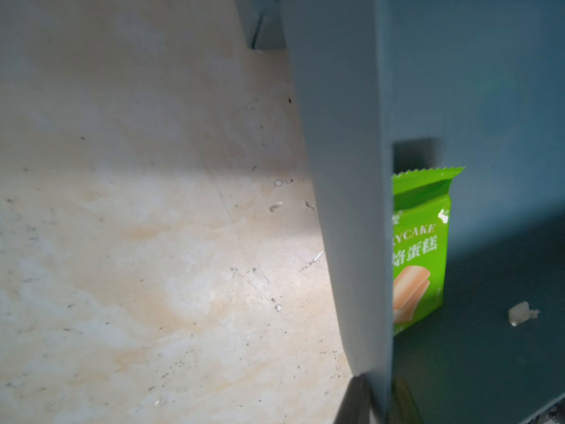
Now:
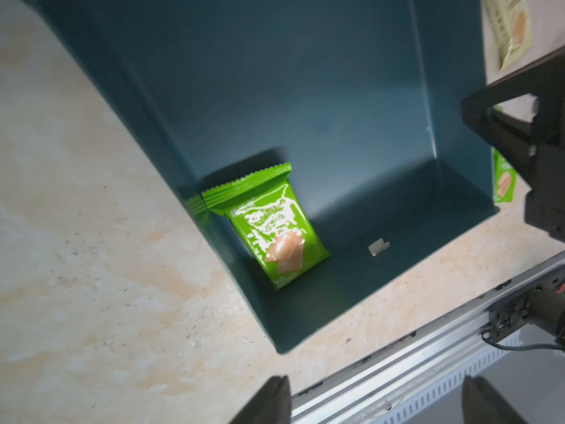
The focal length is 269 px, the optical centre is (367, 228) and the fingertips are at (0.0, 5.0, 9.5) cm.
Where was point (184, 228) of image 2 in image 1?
[191, 231]
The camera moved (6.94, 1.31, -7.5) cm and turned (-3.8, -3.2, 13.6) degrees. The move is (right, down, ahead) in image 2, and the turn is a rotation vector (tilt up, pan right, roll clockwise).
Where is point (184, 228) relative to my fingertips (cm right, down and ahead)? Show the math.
In image 1: (191, 231)
Lens distortion: small
With the camera's turn undone = (191, 231) rotated by (3.8, 3.2, -13.6) degrees = (215, 252)
Parallax in x = 215 - 184 = 31 px
Pixels from centre = 215 - 367 = -152 px
Depth = (focal length * move right - pixels from centre * move ahead) / parallax = (269 * 6.94 - (-152) * (-7.5)) / 31 = (1866.86 - 1140) / 31 = 726.86 / 31 = 23.4 cm
Right of the camera = (x - centre x) * depth / focal length = (184 - 367) * 23.4 / 269 = -15.9 cm
Down from the camera = (y - centre y) * depth / focal length = (228 - 228) * 23.4 / 269 = 0.0 cm
Offset = (right, down, depth) - fingertips = (-15.9, 0.0, 23.4) - (0.0, 5.0, 9.5) = (-15.9, -5.0, 13.9) cm
Between the fingers? no
